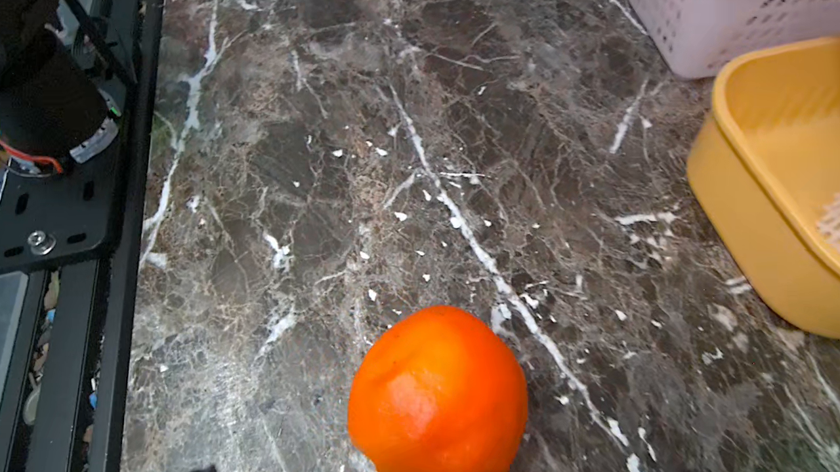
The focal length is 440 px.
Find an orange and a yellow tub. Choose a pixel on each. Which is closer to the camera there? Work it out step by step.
Orange: pixel (439, 396), depth: about 16.7 cm
Yellow tub: pixel (833, 109), depth: about 32.1 cm
Compare the depths: 16.7 < 32.1
Answer: orange
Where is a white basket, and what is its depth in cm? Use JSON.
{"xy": [719, 5], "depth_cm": 27.9}
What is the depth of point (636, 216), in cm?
29.0
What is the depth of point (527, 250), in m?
0.278
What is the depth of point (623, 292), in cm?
26.3
